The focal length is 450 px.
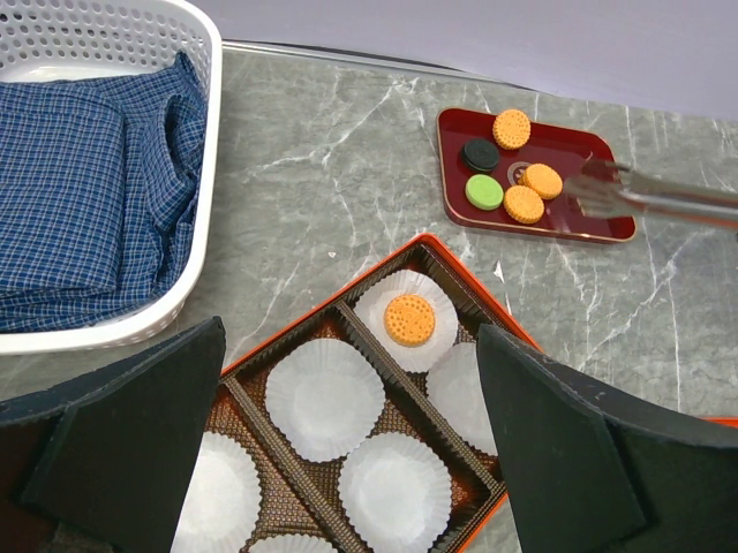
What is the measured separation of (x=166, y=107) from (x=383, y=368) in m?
0.290

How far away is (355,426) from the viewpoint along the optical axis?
0.354m

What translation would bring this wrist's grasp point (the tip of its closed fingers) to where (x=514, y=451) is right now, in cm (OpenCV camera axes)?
(4.2, 2.4, -4.0)

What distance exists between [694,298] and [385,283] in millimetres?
380

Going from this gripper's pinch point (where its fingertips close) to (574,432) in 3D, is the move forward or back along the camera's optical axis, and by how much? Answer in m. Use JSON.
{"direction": "back", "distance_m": 0.072}

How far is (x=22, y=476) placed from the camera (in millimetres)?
65

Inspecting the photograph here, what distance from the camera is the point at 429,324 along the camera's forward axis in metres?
0.413

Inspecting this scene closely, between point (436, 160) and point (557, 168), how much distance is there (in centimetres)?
16.1

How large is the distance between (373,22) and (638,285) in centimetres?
44.7

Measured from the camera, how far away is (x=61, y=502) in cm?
7.2

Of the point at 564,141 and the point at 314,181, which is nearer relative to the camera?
the point at 314,181

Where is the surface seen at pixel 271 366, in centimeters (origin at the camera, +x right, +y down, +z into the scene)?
(-7.9, 7.2, 37.0)

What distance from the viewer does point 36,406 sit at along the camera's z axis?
78mm

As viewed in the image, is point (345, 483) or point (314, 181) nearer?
point (345, 483)

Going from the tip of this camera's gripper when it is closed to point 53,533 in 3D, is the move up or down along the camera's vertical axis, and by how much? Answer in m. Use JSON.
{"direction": "down", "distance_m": 0.025}

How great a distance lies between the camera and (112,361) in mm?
356

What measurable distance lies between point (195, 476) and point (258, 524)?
0.057m

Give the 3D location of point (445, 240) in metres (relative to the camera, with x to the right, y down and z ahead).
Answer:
(0.083, -0.042, 0.480)

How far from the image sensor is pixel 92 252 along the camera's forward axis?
340 millimetres

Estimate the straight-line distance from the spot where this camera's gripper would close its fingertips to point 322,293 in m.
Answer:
0.274

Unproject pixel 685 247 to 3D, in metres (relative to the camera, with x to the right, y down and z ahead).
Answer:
(0.396, -0.040, 0.555)

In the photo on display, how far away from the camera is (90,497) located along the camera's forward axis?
8.0cm

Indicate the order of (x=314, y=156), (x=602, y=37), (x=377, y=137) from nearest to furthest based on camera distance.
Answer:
(x=314, y=156) → (x=377, y=137) → (x=602, y=37)

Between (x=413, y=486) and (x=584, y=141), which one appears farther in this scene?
(x=584, y=141)

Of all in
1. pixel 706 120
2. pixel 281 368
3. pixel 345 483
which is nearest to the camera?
pixel 345 483

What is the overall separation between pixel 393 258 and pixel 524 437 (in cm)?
29.8

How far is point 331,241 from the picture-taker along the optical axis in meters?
0.449
